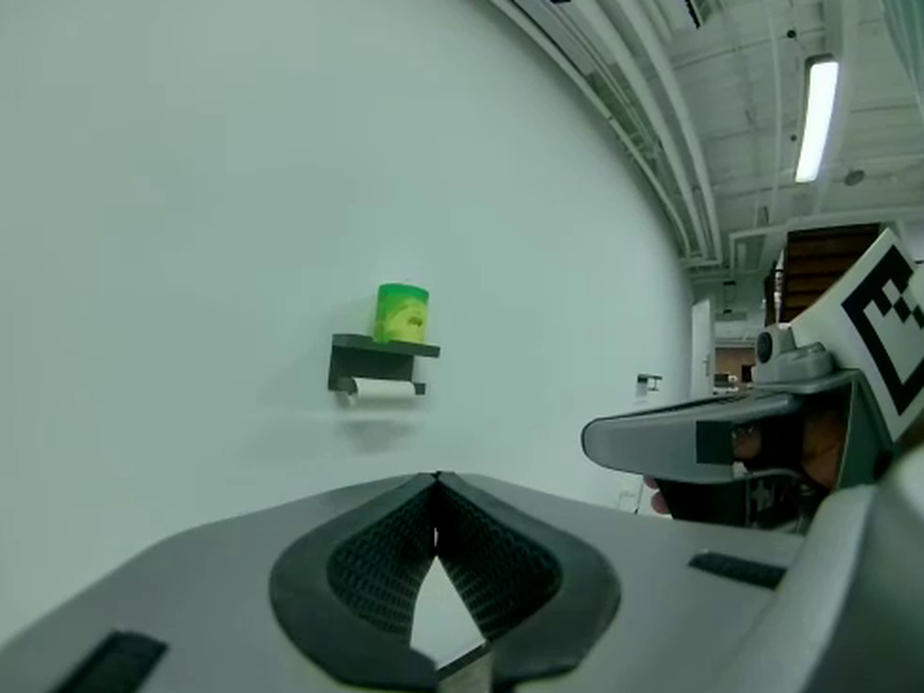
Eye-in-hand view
Judging by the image, how wide do you think the green roll is?
=> 83 millimetres.
Along the viewing direction, how far away is the black wall holder at (369, 361)?
=> 520 millimetres.
Estimate the distance from the camera to the green roll.
=> 469 millimetres.
